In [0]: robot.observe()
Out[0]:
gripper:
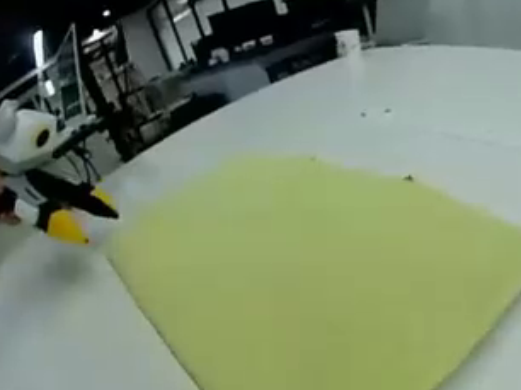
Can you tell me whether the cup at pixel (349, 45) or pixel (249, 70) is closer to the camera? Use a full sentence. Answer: Of the cup at pixel (349, 45) and pixel (249, 70), the lower depth value goes to the cup at pixel (349, 45).
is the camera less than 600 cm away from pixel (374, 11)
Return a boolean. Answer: true
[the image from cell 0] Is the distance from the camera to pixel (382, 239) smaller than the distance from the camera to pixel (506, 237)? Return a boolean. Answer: false
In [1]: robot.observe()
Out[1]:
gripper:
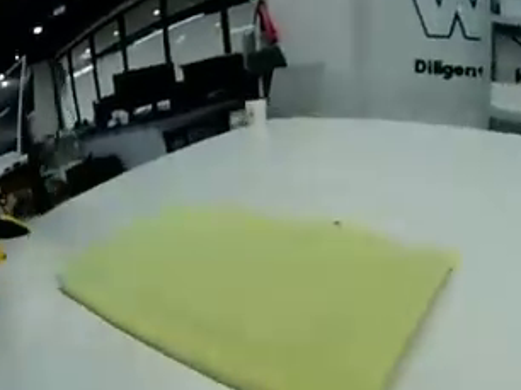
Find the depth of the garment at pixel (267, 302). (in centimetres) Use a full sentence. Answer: The estimated depth of the garment at pixel (267, 302) from the camera is 27.9 cm.
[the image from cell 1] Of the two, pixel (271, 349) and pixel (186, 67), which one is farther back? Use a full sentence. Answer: Out of pixel (271, 349) and pixel (186, 67), the one further from the camera is pixel (186, 67).
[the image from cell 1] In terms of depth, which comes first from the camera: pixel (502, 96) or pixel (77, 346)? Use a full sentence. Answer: Of pixel (502, 96) and pixel (77, 346), the shallower in depth is pixel (77, 346).
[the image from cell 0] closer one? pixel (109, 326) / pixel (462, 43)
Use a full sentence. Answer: Of pixel (462, 43) and pixel (109, 326), the one nearer the lens is pixel (109, 326).
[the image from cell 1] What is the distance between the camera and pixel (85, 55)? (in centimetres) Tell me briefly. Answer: The photo places pixel (85, 55) at a depth of 557.4 cm.
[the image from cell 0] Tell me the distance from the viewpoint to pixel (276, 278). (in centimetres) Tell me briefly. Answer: In camera coordinates, pixel (276, 278) has a depth of 23.8 cm.
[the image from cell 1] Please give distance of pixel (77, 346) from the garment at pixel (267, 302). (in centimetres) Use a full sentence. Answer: The 3D distance between pixel (77, 346) and the garment at pixel (267, 302) comes to 17.4 cm.
